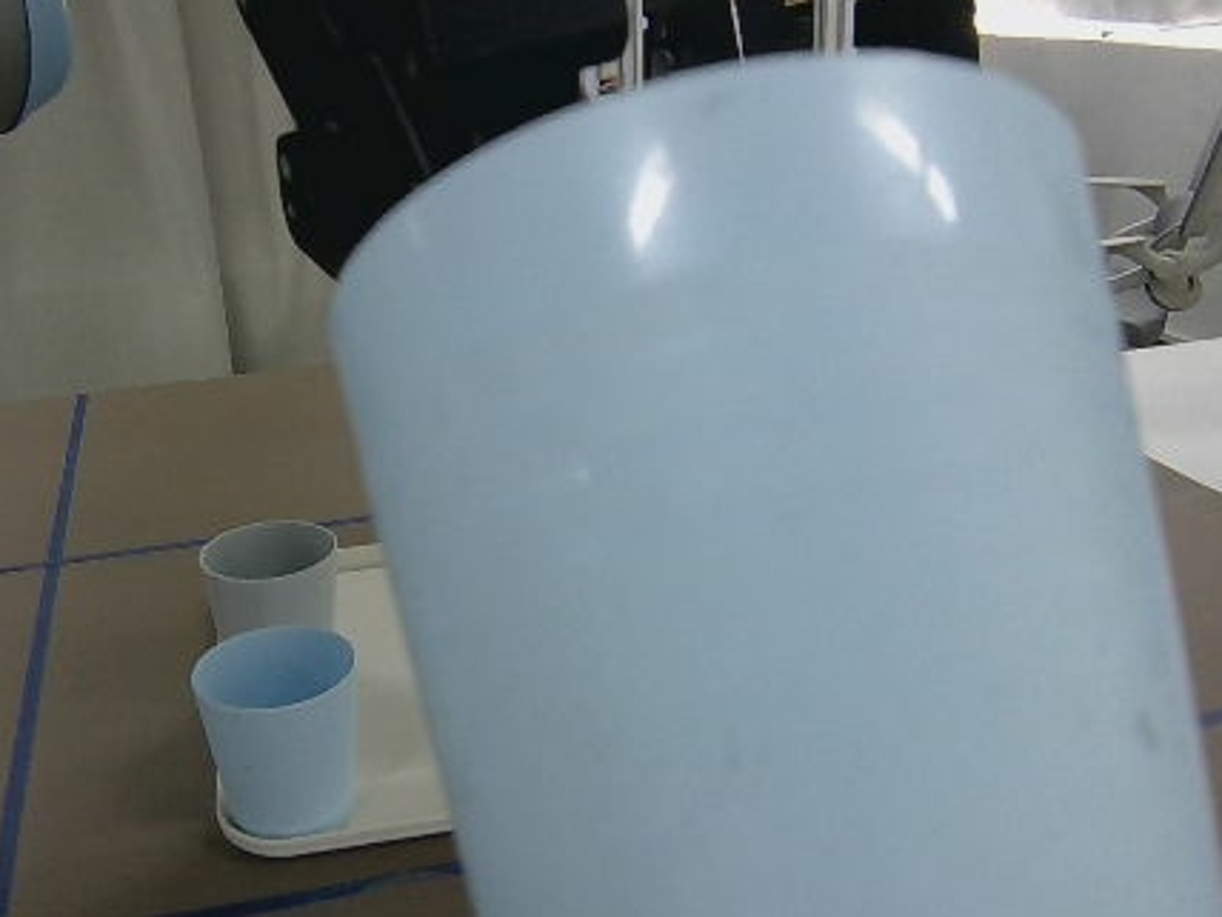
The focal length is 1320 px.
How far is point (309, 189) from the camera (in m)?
0.27
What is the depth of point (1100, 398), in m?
0.16
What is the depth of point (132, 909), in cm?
58.9
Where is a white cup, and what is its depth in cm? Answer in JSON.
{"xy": [732, 375], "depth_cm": 14.3}
